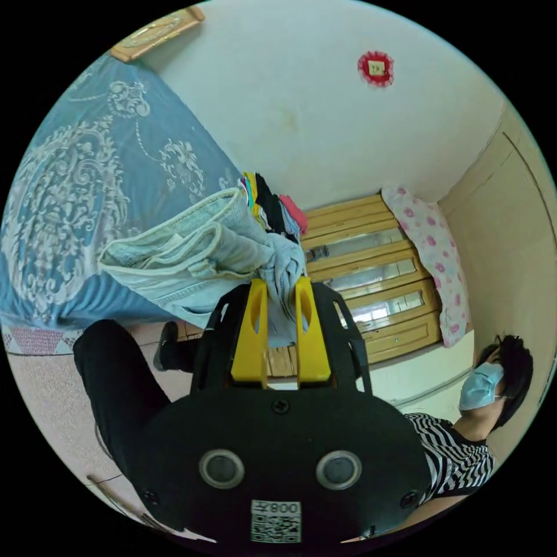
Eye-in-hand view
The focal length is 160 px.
Operator: is the surface at (168, 180) nearer to camera compared to the surface at (382, 346)
Answer yes or no.
Robot: yes
Operator: Which is closest to the camera between the surface at (388, 268) and the surface at (363, 152)?
Robot: the surface at (363, 152)
Operator: Is the surface at (372, 162) less than 3m away from where the picture was taken? Answer yes or no.
Robot: yes
Operator: distance camera the surface at (377, 230)
No need to be exact.
Robot: ~1.7m
Operator: What's the z-distance of the surface at (322, 239) from the camera? No need to be exact.
Robot: ~1.9m
